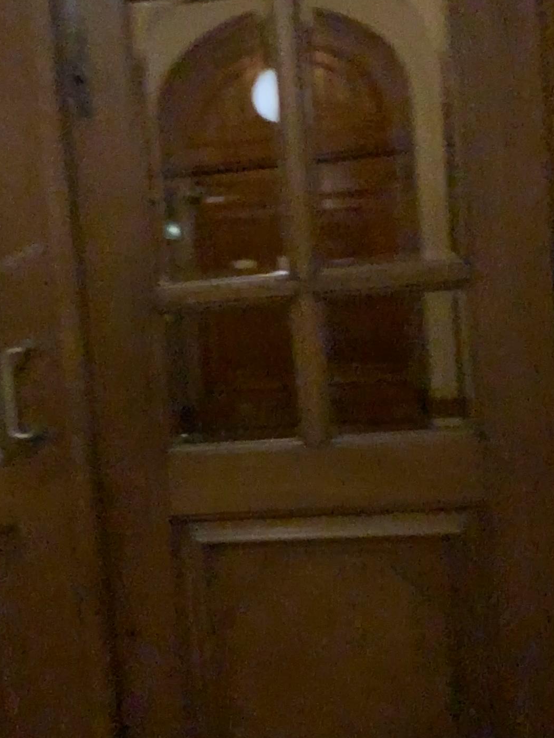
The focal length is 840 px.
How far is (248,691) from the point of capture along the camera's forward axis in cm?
199

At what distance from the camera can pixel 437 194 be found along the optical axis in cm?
182

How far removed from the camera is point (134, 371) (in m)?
1.94

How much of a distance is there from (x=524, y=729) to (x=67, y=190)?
1.59 m

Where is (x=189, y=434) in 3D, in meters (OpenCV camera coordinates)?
(-0.21, 0.16, 1.99)

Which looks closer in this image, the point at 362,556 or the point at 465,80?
the point at 465,80

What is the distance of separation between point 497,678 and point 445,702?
126mm

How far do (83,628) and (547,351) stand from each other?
1229 millimetres

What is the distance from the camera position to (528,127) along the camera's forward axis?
1.81 meters

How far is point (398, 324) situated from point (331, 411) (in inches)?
9.7

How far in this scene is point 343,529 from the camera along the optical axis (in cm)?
194

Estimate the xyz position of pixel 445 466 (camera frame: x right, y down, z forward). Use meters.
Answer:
(0.37, 0.21, 1.88)

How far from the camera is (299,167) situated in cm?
185

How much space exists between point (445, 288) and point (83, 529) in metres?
0.99

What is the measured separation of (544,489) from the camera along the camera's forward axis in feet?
6.11

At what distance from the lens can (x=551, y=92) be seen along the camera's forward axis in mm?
1799

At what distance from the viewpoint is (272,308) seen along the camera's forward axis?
75.9 inches

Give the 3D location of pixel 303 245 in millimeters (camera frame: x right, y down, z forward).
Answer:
(59, -271, 1852)

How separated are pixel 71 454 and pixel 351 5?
1201mm
